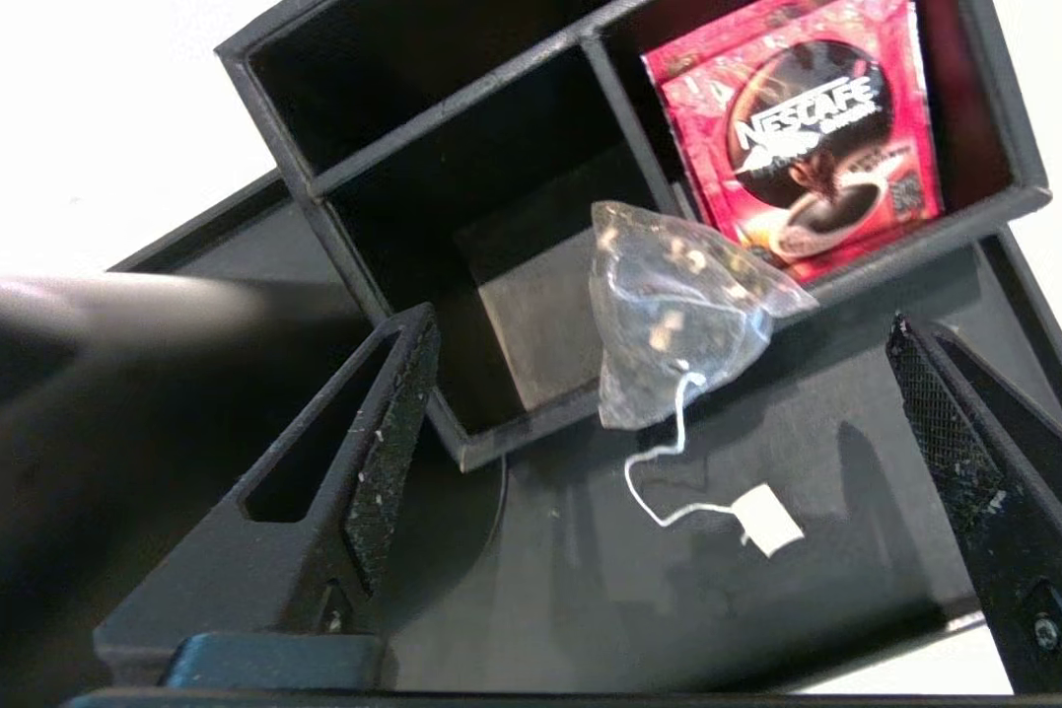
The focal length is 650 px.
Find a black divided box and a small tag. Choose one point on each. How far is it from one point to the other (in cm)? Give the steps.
Black divided box: at (460, 117), depth ~ 15.8 cm
Small tag: at (766, 522), depth ~ 22.6 cm
Gap across the image ~ 14.8 cm
Depth gap = 22.6 - 15.8 = 6.8 cm
Total distance = sqrt(gap across the image**2 + depth gap**2) = sqrt(14.8**2 + 6.8**2) = 16.3 cm
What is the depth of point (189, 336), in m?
0.140
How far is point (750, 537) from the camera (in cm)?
22.9
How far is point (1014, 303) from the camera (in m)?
0.206
